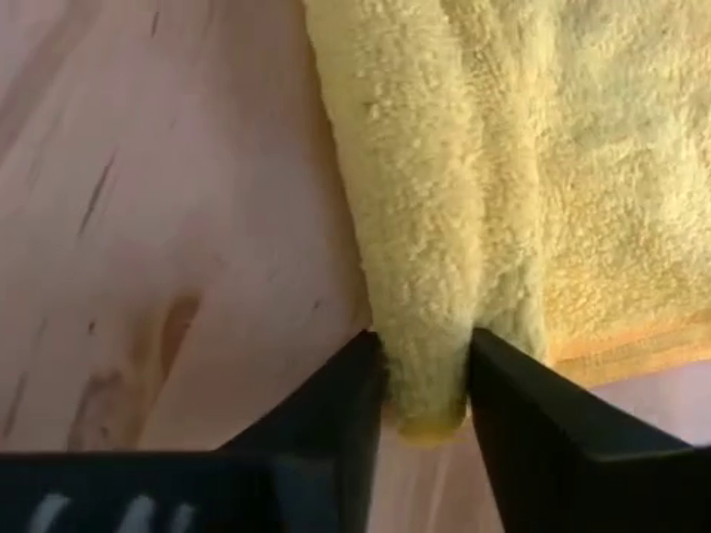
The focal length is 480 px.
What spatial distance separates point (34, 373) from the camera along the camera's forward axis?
0.083 metres

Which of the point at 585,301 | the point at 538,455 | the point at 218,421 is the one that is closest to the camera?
the point at 538,455

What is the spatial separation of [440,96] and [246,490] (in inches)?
3.61

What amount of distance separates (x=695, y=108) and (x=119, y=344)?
0.519ft

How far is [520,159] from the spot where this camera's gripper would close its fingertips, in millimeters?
50

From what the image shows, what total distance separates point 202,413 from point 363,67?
77 mm

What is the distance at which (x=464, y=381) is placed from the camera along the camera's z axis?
97 mm

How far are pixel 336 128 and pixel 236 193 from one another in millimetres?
26

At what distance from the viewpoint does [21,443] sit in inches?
3.19

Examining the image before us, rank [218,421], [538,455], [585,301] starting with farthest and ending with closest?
[585,301] → [218,421] → [538,455]

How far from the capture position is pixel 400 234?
9.9cm

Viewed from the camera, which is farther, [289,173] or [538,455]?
[289,173]

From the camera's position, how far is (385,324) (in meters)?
0.096

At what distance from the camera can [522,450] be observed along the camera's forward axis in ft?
0.236

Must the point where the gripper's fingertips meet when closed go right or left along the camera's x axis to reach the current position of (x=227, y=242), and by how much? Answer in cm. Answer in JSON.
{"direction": "left", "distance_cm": 4.2}

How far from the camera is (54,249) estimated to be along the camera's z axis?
87mm

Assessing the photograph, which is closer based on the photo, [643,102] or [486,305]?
[486,305]

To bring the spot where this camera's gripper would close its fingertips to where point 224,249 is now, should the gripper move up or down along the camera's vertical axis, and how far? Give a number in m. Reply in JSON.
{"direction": "up", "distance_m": 0.022}

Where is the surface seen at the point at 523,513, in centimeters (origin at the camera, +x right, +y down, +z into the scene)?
(2.6, 3.8, 7.3)

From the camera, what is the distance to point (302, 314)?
9.9 cm

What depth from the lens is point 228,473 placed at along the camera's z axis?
36 millimetres

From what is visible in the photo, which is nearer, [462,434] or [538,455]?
[538,455]

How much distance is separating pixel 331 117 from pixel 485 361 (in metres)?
0.061

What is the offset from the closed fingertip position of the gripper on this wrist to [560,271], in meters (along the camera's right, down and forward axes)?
(0.033, -0.018, 0.005)

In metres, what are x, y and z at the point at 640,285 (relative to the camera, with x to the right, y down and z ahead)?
(0.073, 0.005, 0.119)

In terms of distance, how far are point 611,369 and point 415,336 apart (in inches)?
2.21

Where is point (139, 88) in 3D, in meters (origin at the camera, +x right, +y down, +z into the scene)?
(-0.042, -0.035, 0.097)
